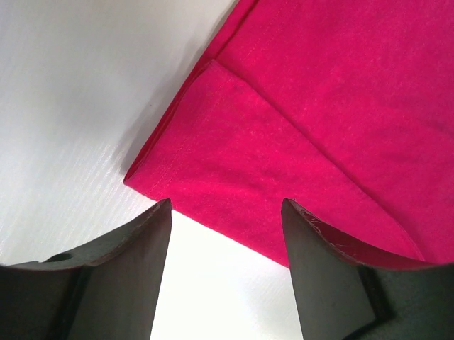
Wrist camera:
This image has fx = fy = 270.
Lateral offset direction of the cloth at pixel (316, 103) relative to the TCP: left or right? Right
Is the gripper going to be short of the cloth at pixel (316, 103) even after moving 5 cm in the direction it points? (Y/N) Y
